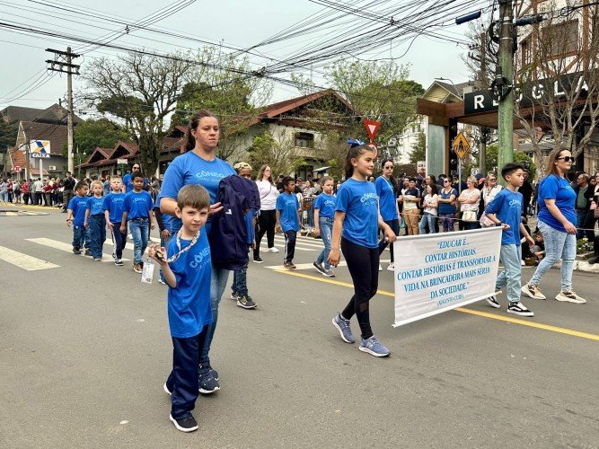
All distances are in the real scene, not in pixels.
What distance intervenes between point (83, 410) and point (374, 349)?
2.44 m

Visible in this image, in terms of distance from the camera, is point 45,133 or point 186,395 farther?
point 45,133

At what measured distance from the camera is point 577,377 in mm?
4194

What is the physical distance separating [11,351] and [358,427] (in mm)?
3326

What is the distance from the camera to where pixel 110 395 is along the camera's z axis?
3650 millimetres

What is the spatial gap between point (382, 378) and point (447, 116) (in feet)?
48.2

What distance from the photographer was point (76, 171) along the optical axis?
61.6 meters

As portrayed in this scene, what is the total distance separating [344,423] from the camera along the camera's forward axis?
3.29 meters

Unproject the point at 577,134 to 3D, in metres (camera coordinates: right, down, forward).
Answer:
(9.29, -3.02, 17.53)

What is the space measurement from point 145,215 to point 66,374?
519cm

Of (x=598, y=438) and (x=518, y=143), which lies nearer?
(x=598, y=438)

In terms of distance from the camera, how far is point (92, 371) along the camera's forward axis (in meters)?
4.11

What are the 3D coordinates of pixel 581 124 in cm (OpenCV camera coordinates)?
(901, -321, 1679)

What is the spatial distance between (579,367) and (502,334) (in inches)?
38.1

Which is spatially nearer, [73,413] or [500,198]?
[73,413]

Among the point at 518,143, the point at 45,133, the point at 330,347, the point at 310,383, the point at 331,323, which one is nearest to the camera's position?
the point at 310,383

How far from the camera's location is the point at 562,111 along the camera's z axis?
618 inches

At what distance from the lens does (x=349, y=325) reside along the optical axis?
510 cm

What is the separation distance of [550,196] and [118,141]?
52.7 meters

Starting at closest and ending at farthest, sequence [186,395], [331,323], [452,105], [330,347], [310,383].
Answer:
1. [186,395]
2. [310,383]
3. [330,347]
4. [331,323]
5. [452,105]

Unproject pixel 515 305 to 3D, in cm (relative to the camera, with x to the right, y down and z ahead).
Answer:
(257, 96, 620)

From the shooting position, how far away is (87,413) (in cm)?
336

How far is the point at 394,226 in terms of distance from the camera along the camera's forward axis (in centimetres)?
840
